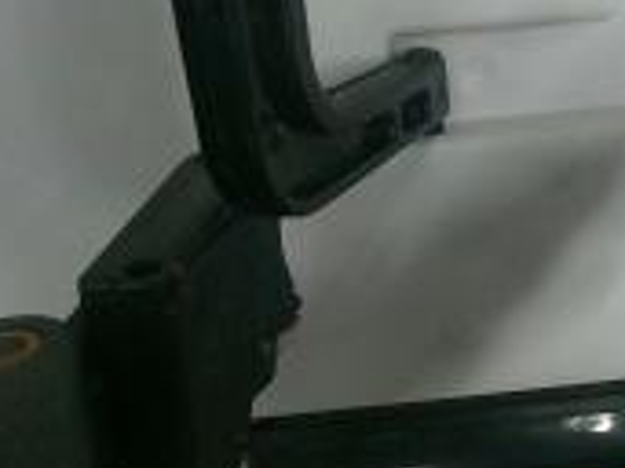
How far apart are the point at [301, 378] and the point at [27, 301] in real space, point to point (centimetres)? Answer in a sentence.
The point at [27, 301] lies at a distance from the point at [301, 378] of about 4.5 centimeters.
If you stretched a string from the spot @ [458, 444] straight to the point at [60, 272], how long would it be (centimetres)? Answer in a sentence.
The estimated distance from the point at [60, 272] to the spot @ [458, 444] is 7.0 centimeters.
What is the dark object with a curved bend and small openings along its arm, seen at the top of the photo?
A black gripper finger
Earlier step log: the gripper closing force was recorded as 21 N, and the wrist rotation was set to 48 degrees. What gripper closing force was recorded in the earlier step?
The recorded gripper closing force was 21 N.
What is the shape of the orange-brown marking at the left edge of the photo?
The visible part of the marking is a rounded loop, similar to an oval.
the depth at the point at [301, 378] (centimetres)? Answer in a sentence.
The point at [301, 378] appears at a camera distance of 13.7 centimeters.
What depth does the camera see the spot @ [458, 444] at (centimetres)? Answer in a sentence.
Measured from the camera, the spot @ [458, 444] is 13.4 centimeters away.
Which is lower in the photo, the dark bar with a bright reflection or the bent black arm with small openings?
The dark bar with a bright reflection is lower than the bent black arm.
